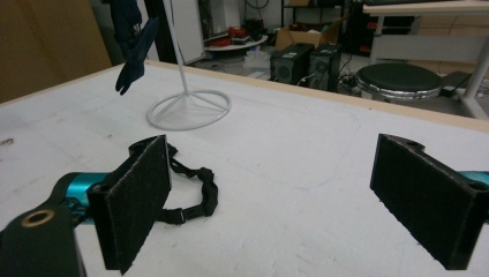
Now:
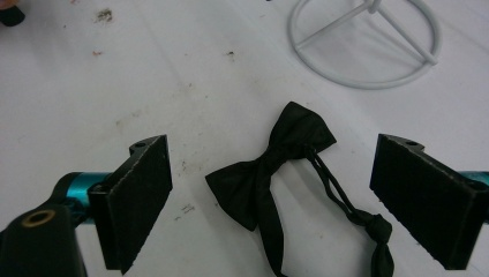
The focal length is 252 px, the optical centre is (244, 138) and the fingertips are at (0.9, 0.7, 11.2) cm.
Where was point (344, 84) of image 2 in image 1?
[183, 130]
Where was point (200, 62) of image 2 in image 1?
[87, 145]
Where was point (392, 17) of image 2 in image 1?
[203, 98]
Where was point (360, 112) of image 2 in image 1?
[195, 138]
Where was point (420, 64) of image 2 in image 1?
[222, 111]
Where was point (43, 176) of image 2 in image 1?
out of view
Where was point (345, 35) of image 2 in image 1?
[181, 112]
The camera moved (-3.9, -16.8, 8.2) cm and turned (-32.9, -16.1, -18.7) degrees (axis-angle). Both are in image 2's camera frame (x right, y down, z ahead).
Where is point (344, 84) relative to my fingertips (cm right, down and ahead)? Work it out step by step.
In image 1: (183, 130)
Lens distortion: small
Corrected for the turn = (183, 130) rotated by (32.9, 16.1, 18.7) degrees = (285, -44)
Parallax in y = -44 − 84 = -128 px
Pixels from centre = -44 − 138 = -182 px
Depth = (focal length × move down − pixels from centre × move ahead) ÷ parallax = (252 × (-16.8) − (-182) × 8.2) ÷ (-128) = (-4233.6 − (-1492.4)) ÷ (-128) = -2741.2 ÷ (-128) = 21.4 cm
Right of the camera = (x − centre x) × depth ÷ focal length = (344 − 244) × 21.4 ÷ 252 = 8.5 cm
Down from the camera = (y − centre y) × depth ÷ focal length = (84 − 138) × 21.4 ÷ 252 = -4.6 cm
Offset = (right, down, depth) − fingertips = (8.5, -4.6, 21.4) − (0.9, 0.7, 11.2) = (7.6, -5.3, 10.2) cm
Would closing now pinch that exact spot? no
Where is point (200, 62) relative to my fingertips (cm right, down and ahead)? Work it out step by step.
In image 1: (87, 145)
Lens distortion: small
Corrected for the turn = (87, 145) rotated by (32.9, 16.1, 18.7) degrees = (182, -51)
Parallax in y = -51 − 62 = -113 px
Pixels from centre = -51 − 138 = -189 px
Depth = (focal length × move down − pixels from centre × move ahead) ÷ parallax = (252 × (-16.8) − (-189) × 8.2) ÷ (-113) = (-4233.6 − (-1549.8)) ÷ (-113) = -2683.8 ÷ (-113) = 23.8 cm
Right of the camera = (x − centre x) × depth ÷ focal length = (200 − 244) × 23.8 ÷ 252 = -4.2 cm
Down from the camera = (y − centre y) × depth ÷ focal length = (62 − 138) × 23.8 ÷ 252 = -7.2 cm
Offset = (right, down, depth) − fingertips = (-4.2, -7.2, 23.8) − (0.9, 0.7, 11.2) = (-5.1, -7.9, 12.6) cm
Would closing now pinch that exact spot? no
